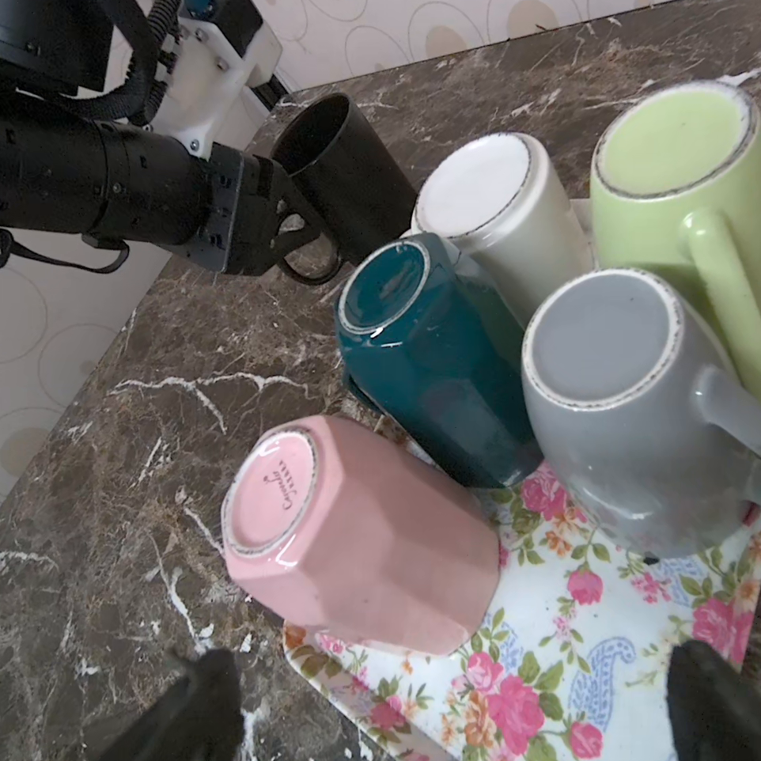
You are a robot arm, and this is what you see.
**Question:** From the camera's view, compared with the black mug at (328,151), is the floral tray at (529,725) right or left? Answer in JSON.
**Answer:** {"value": "right"}

**Question:** Lateral avoidance of the green mug at (692,210): which direction should the gripper move? Answer in JSON.
**Answer:** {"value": "left"}

**Question:** quick depth q: does the black mug at (328,151) need to go farther from the cam or closer to the cam to get to the green mug at (692,210)? Answer in JSON.
**Answer:** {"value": "closer"}

**Question:** quick one: in the image, would the floral tray at (529,725) go down or up to get to the black mug at (328,151)? Answer in JSON.
**Answer:** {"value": "up"}

**Question:** If the robot picked up the floral tray at (529,725) and set it down at the black mug at (328,151), would the object move farther from the camera or closer to the camera? Answer in JSON.
**Answer:** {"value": "farther"}

**Question:** In this photo, would you say the floral tray at (529,725) is down or up from the green mug at (692,210)? Answer in JSON.
**Answer:** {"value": "down"}

